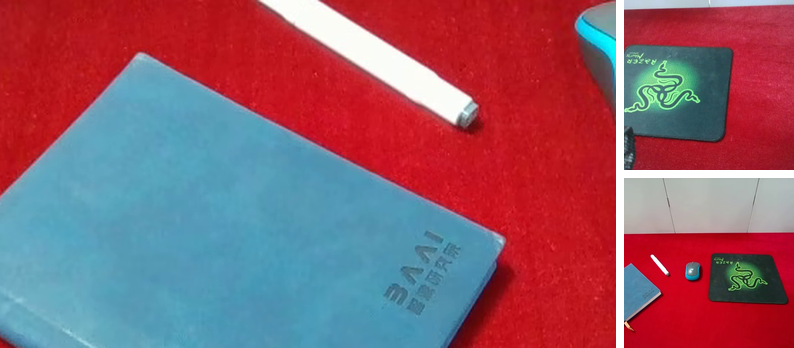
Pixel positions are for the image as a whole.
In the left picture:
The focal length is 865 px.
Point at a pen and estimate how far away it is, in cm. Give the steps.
Position in the image: (361, 49)
Endpoints: (353, 63), (372, 33)
Apparent size = sqrt((372 - 353)**2 + (63 - 33)**2) = 36 px
Actual size ~ 1.9 cm
Distance from the camera = focal length * actual size / apparent size = 865 * 1.9 / 36 = 45.7 cm
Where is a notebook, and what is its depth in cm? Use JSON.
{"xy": [223, 285], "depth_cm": 38.2}
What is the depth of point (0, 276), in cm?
38.4
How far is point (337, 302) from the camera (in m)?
0.38
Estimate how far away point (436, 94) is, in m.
0.45
